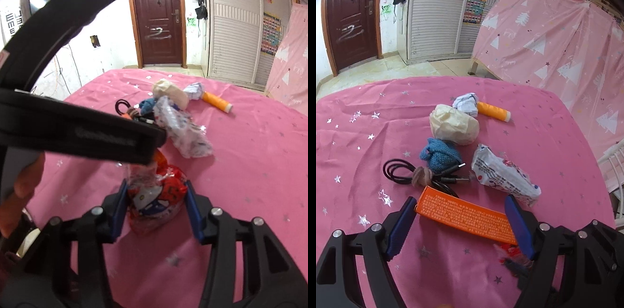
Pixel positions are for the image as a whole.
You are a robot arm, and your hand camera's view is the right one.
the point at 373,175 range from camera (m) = 0.125
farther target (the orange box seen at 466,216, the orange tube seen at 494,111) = orange tube
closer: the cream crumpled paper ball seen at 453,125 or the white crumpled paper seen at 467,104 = cream crumpled paper ball
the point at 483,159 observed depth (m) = 0.115
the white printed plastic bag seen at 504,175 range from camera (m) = 0.116
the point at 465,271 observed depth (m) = 0.098
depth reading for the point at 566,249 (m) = 0.056
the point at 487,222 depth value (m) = 0.112
